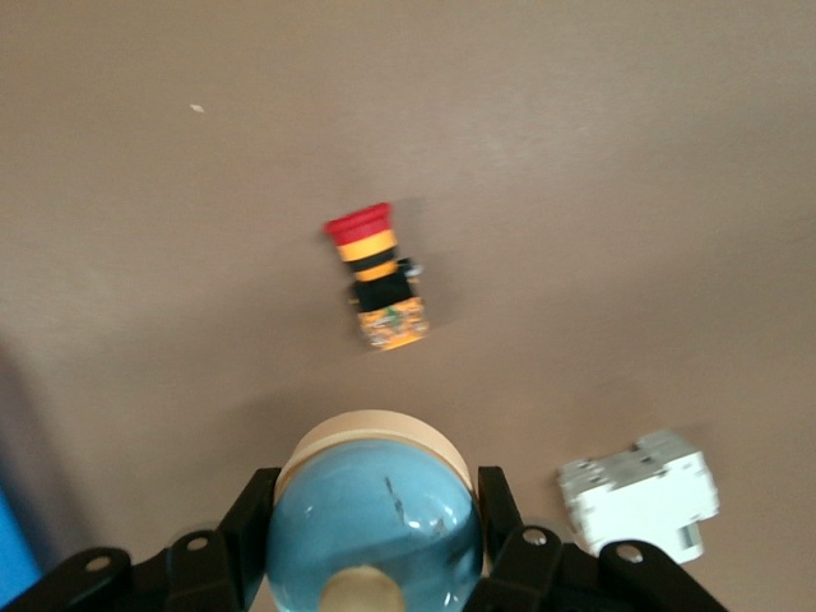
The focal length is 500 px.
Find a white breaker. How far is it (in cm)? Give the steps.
Position in the image: (635, 494)
Opposite edges: (576, 531), (714, 482)
Apparent size = √((714 - 576)² + (531 - 482)²) = 146 px
Actual size ≈ 8.5 cm
Distance = focal length · actual size / apparent size = 500 · 8.5 / 146 = 29.1 cm
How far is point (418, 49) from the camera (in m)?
0.27
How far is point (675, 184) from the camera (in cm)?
29.1
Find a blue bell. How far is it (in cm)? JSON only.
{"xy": [375, 523], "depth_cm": 11.6}
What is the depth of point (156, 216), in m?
0.28
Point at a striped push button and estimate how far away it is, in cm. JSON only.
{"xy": [380, 283], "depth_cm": 26.7}
